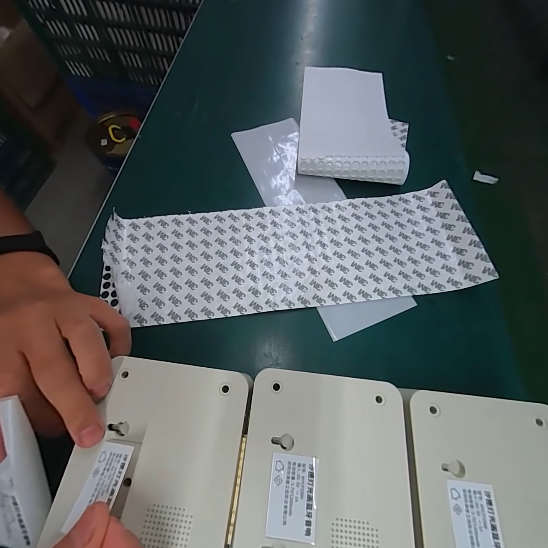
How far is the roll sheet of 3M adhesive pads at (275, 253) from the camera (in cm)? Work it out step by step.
Endpoints: (103, 273), (480, 241)
True size ~ 39.7 cm
Size in pixels = sqrt((480 - 103)**2 + (273 - 241)**2) = 378 px
Focal length ~ 250 px
Distance from the camera = focal length * true size / size in pixels = 250 * 39.7 / 378 = 26.3 cm
